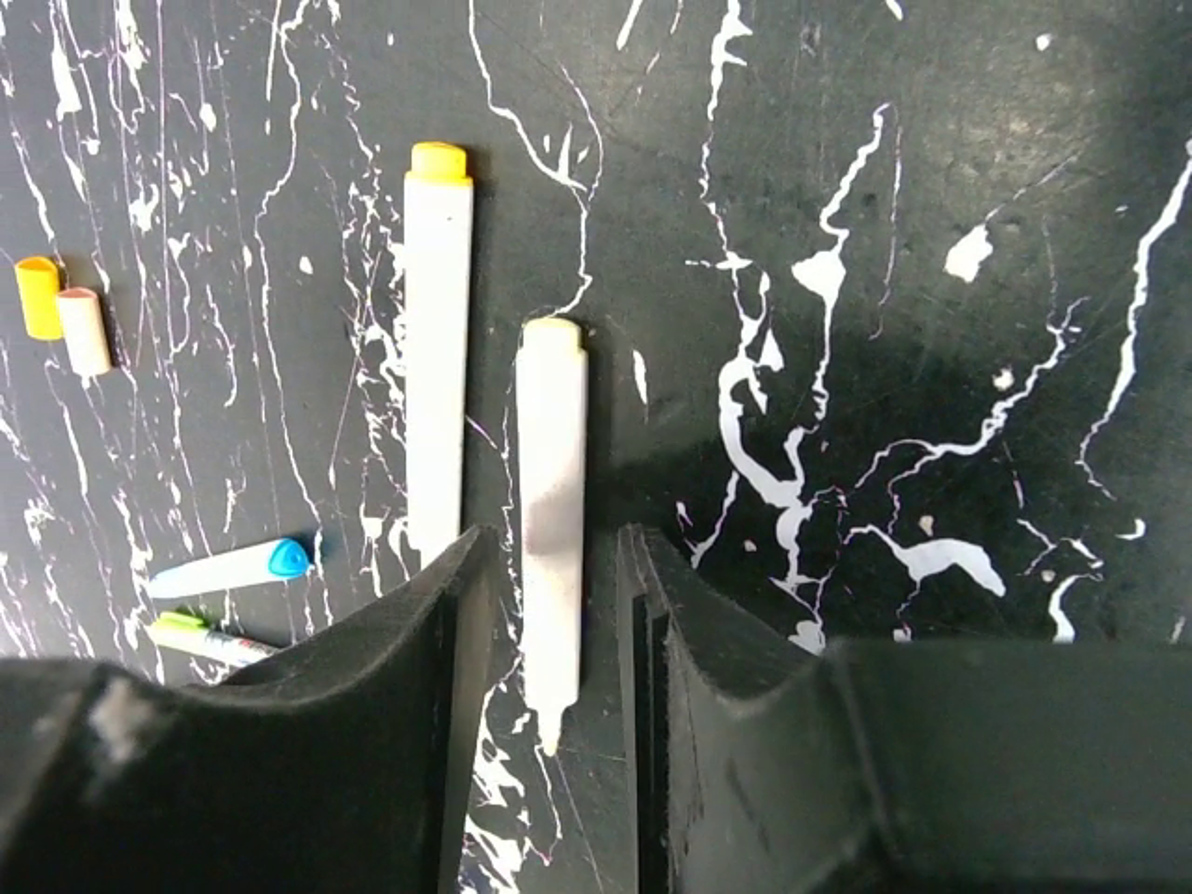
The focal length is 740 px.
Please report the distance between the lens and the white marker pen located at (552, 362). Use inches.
6in
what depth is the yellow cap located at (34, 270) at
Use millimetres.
272mm
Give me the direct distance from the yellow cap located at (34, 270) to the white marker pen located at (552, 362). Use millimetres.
246mm
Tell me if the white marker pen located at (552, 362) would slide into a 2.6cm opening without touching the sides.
Yes
